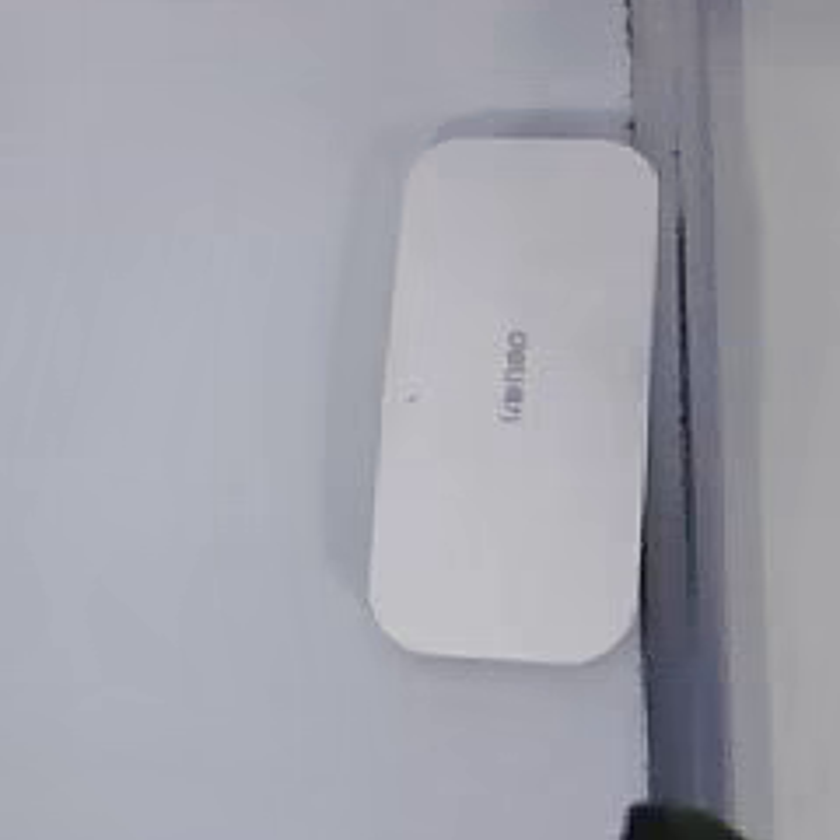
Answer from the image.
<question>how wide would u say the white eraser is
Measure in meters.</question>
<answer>About 0.060 metres.</answer>
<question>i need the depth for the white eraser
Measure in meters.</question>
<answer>About 0.398 metres.</answer>
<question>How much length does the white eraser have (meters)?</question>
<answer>About 0.129 metres.</answer>
